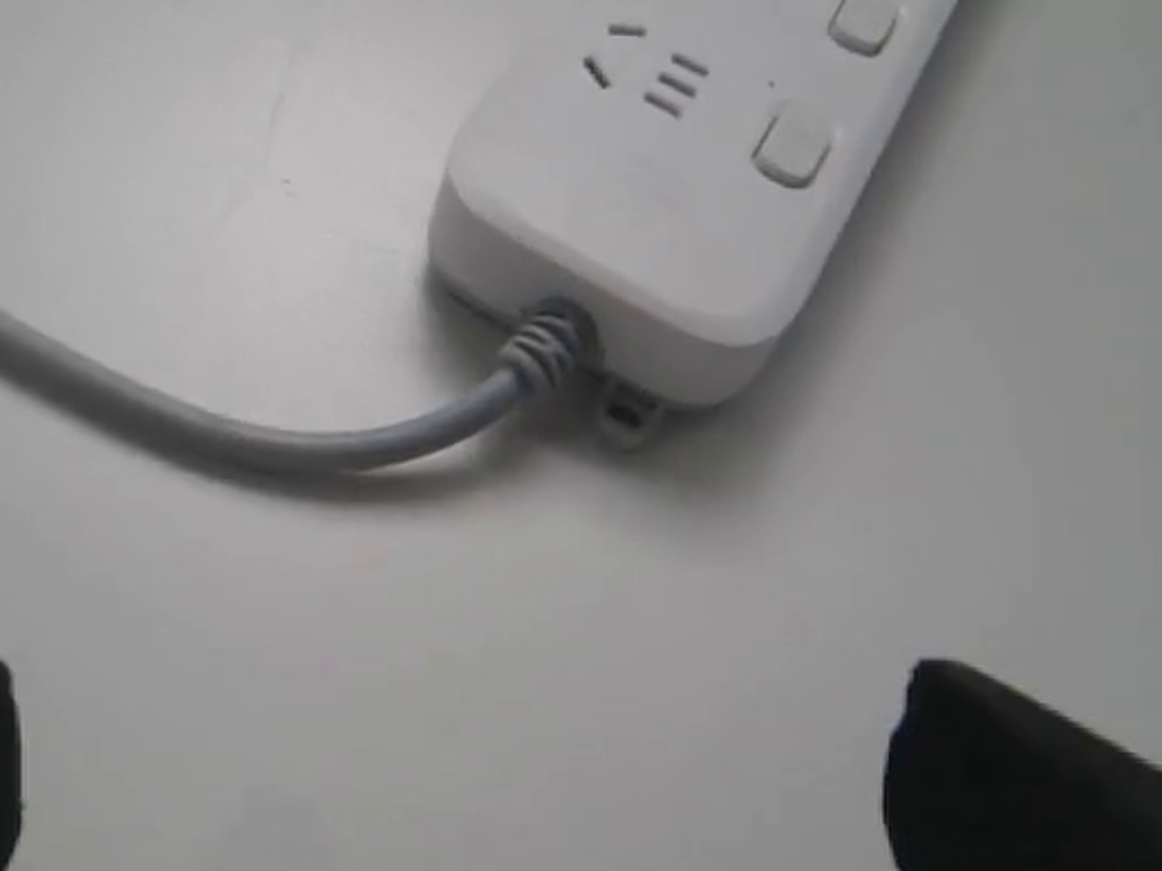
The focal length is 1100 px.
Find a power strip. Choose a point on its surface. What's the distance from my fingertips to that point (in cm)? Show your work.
Where the fingertips would meet: pixel (470, 781), depth ~ 12.0 cm
Power strip: pixel (666, 166), depth ~ 19.5 cm
Forward = object depth - fingertip depth = 19.5 - 12.0 = 7.5 cm
Right of the fingertips ~ 3.6 cm
Down from the fingertips ~ -8.8 cm
Total distance = sqrt(forward**2 + right**2 + down**2) = sqrt(7.5**2 + 3.6**2 + (-8.8)**2) = 12.1 cm
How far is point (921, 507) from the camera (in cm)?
21.1
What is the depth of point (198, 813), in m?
0.17
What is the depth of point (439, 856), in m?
0.17
